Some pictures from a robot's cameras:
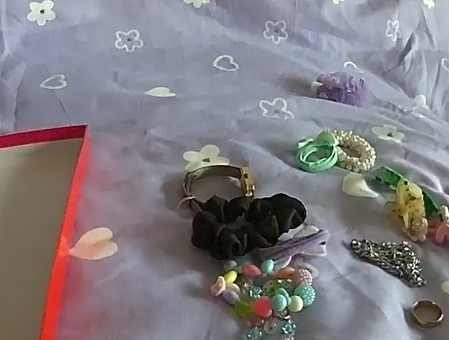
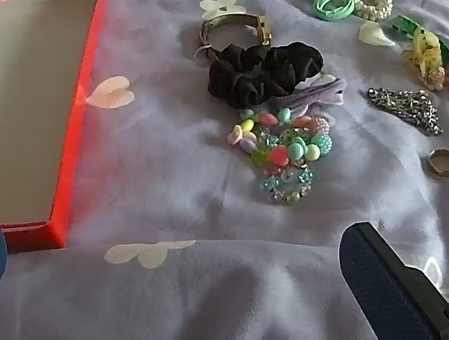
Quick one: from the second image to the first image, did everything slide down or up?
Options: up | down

down

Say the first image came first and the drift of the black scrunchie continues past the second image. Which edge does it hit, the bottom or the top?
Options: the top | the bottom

the top

